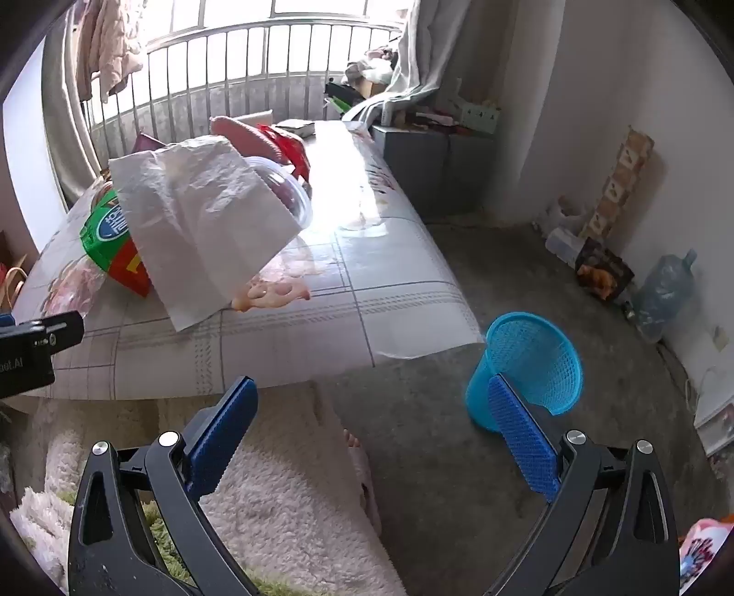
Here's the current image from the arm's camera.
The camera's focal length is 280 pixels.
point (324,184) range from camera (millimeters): 319
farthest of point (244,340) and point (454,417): point (454,417)
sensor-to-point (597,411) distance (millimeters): 615
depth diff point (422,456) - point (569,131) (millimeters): -358
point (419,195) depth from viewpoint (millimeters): 1050
